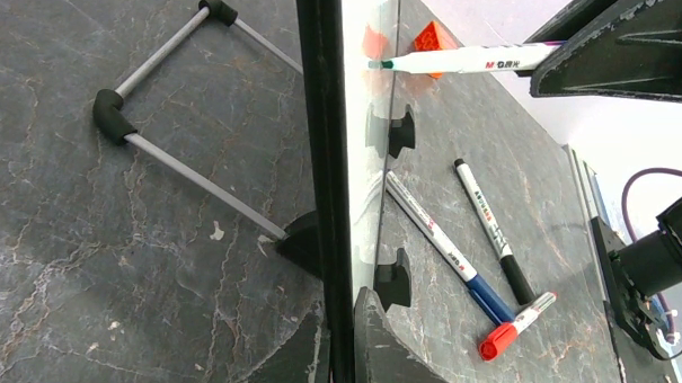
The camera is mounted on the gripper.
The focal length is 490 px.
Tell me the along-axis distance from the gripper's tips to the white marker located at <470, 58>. Still 0.098m.
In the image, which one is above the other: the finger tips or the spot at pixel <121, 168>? In the image, the spot at pixel <121, 168> is above the finger tips.
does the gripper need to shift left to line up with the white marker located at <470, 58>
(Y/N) N.
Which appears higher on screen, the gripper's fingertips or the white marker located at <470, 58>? In the image, the white marker located at <470, 58> appears higher than the gripper's fingertips.
